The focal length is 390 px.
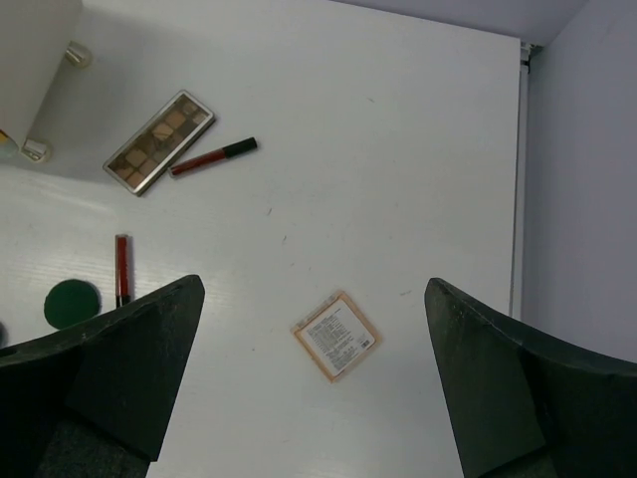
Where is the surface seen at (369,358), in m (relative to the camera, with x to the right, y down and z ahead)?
(0.046, 0.132, 0.423)

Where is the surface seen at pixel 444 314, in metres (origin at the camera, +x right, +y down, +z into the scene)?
(0.038, 0.025, 0.126)

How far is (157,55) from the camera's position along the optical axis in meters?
0.47

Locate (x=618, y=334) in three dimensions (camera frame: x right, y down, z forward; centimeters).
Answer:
(25.6, 8.6, 34.0)

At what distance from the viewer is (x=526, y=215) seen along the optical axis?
18.83 inches

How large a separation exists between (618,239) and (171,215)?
0.45 m

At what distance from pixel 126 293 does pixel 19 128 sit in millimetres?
182

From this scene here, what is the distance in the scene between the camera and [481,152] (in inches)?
19.16

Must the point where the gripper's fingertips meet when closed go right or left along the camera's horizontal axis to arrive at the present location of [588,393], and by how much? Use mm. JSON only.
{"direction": "right", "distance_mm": 44}

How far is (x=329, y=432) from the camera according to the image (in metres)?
0.40

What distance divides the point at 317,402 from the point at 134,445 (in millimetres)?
334

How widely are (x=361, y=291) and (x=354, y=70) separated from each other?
0.910 feet

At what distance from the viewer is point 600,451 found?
0.06 meters

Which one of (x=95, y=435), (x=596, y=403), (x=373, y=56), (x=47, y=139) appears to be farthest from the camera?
(x=373, y=56)

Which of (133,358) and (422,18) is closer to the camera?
(133,358)

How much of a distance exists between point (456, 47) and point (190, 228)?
16.24 inches

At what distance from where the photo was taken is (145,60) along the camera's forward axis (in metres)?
0.47

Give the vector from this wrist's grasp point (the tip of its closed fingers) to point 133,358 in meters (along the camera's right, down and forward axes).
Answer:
(-0.043, 0.012, -0.051)

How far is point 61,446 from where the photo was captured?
2.88 inches

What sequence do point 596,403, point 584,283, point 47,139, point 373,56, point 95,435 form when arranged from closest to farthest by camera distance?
point 596,403 < point 95,435 < point 584,283 < point 47,139 < point 373,56

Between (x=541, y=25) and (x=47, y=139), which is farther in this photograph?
(x=541, y=25)

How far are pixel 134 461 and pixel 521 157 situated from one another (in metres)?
0.52

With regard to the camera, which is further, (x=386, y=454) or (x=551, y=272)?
(x=551, y=272)

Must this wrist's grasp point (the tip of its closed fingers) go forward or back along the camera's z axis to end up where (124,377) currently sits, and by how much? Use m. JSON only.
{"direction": "back", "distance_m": 0.055}

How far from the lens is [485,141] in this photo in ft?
1.61

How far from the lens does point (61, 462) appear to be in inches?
2.94

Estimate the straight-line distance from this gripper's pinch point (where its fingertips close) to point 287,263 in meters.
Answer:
0.29
